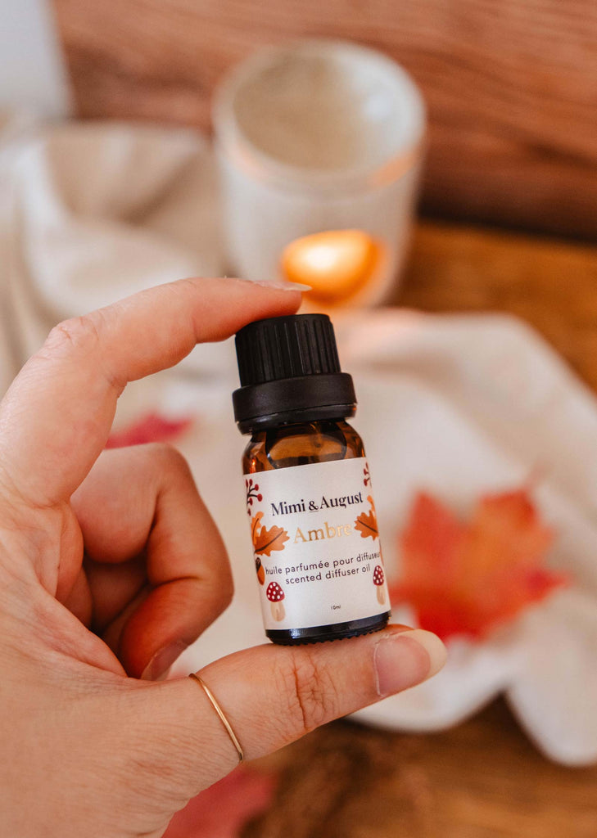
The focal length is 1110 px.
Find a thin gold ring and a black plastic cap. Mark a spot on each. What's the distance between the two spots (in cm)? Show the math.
Thin gold ring: pixel (220, 716), depth ≈ 23.1 cm
Black plastic cap: pixel (290, 373), depth ≈ 24.7 cm
Difference in the image plane ≈ 7.3 cm
Depth difference = 24.7 − 23.1 = 1.6 cm
Total distance = √(difference in the image plane² + depth difference²) = √(7.3² + 1.6²) = 7.5 cm
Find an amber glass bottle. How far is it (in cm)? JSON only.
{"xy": [306, 485], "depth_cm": 23.3}
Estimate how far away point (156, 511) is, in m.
0.28
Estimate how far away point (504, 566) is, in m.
0.34
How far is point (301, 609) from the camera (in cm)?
23.3
